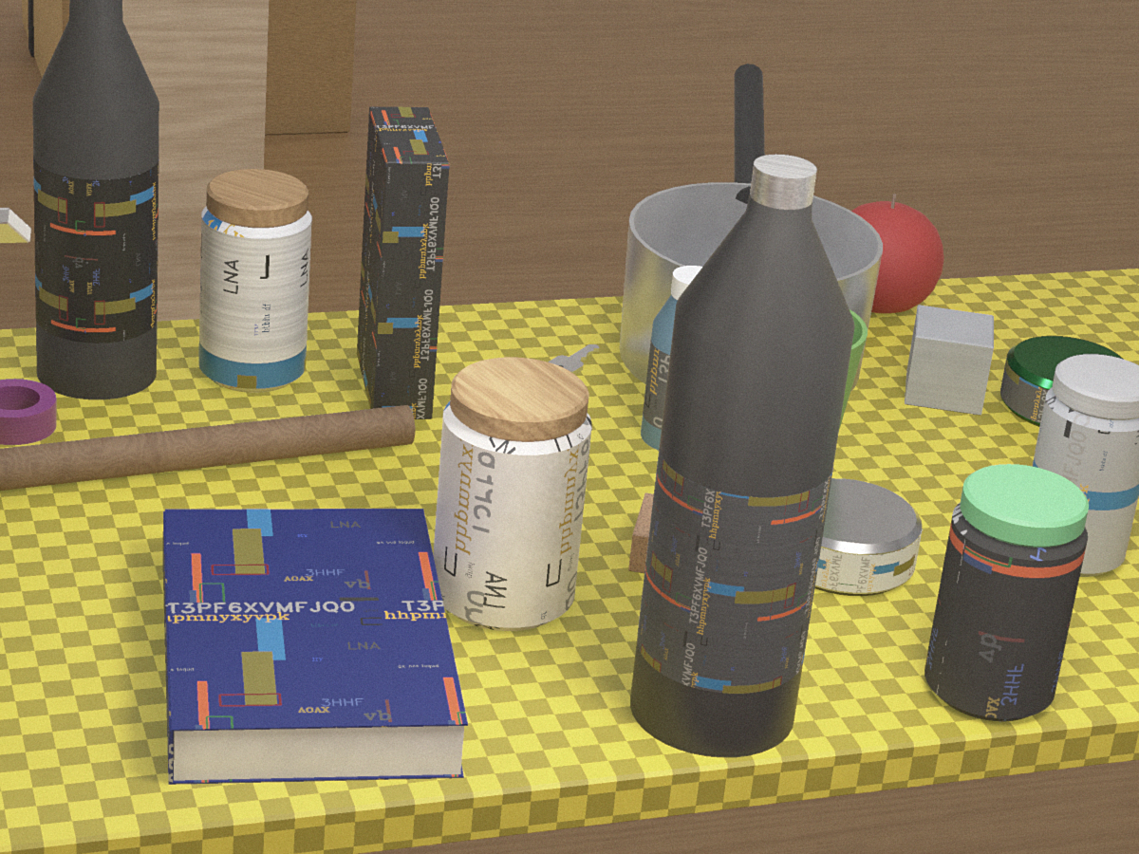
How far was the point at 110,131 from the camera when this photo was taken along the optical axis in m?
1.502

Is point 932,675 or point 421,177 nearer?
point 932,675

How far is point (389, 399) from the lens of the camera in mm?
1586

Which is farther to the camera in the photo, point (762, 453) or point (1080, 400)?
point (1080, 400)

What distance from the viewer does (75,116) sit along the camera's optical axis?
1.497 m

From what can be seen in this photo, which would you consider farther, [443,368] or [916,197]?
[916,197]

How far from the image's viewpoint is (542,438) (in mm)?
1329

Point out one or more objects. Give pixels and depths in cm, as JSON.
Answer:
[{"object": "jar", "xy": [512, 492], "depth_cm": 133.8}]

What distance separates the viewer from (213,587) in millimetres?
1337

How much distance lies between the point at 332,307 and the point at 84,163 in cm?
193.2

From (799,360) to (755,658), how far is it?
0.169 meters

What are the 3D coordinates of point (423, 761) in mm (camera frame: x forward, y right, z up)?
(1255, -73, -167)

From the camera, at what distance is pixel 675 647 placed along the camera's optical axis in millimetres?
1275

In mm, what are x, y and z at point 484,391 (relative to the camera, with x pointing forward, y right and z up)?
(1345, -46, 19)

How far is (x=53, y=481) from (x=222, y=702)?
0.932 feet

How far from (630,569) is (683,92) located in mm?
2949

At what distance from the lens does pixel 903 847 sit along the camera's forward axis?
246.4cm

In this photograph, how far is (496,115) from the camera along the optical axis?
4148 millimetres
